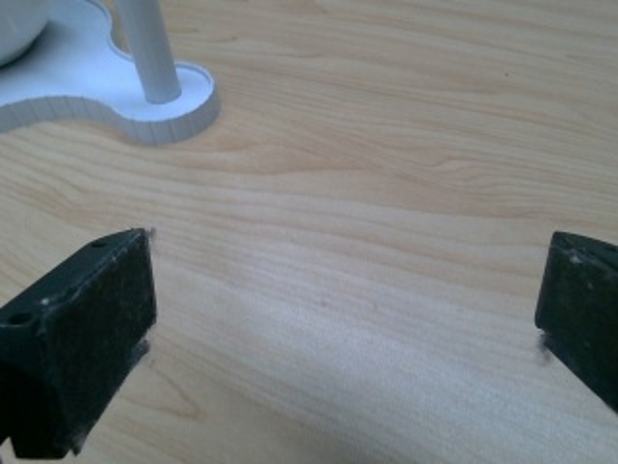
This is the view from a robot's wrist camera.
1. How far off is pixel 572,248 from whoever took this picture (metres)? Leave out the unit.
0.081
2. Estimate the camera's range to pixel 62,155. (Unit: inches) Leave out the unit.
8.7
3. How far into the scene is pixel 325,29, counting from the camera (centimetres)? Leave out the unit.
30.1
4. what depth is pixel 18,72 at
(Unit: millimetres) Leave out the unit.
248
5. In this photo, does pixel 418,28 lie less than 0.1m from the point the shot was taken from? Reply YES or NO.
NO.
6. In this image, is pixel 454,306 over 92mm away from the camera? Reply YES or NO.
YES.
